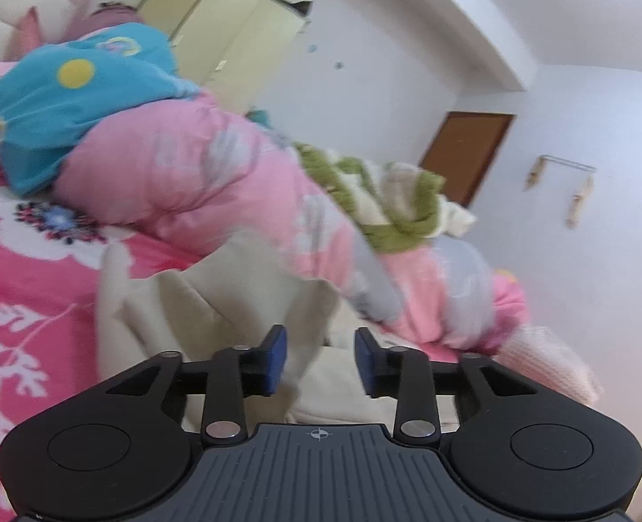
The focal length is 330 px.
Relative to the camera, the spot at pixel (48, 262) sits at a depth of 24.6 cm.
Relative to the camera, the spot at pixel (400, 419) sits at a depth of 6.7 cm.
Relative to the camera, the spot at pixel (319, 63) sits at a depth of 230.5 cm.
